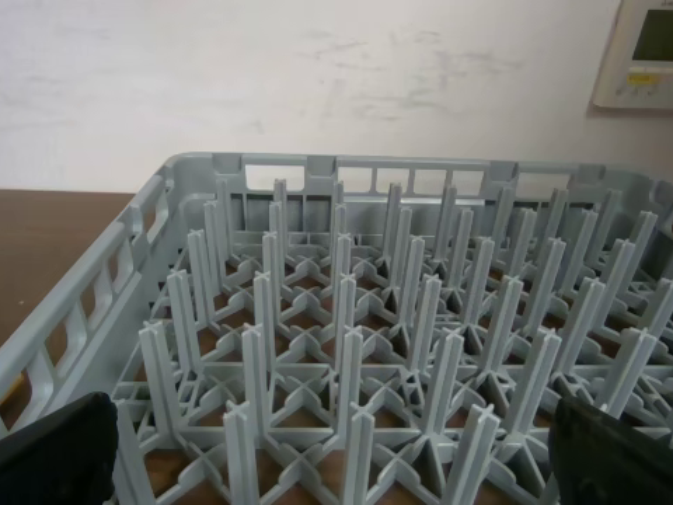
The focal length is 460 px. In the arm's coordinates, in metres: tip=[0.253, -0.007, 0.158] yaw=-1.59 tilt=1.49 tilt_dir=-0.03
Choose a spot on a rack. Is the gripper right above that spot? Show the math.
Rack: pixel (349, 349)
Spot straight below the gripper: below the picture
Gap right in the picture ≈ 0.013 m
Gap up in the picture ≈ 0.122 m
Picture right, in the arm's axes = (cos(yaw), sin(yaw)) = (cos(-1.59), sin(-1.59)) = (-0.019, -1.000)
Picture up, in the arm's axes = (-sin(yaw), cos(yaw)) = (1.000, -0.019)
Move = gap right × picture right + gap up × picture up = 0.013 × (-0.019, -1.000) + 0.122 × (1.000, -0.019) = (0.122, -0.015) m
New position = tip + move = (0.253, -0.007) + (0.122, -0.015) = (0.375, -0.022) m
Distance to move = √(0.122² + (-0.015)²) = 0.123 m
Lined up (within 0.02 m)? 0.123 ≥ 0.02, so no
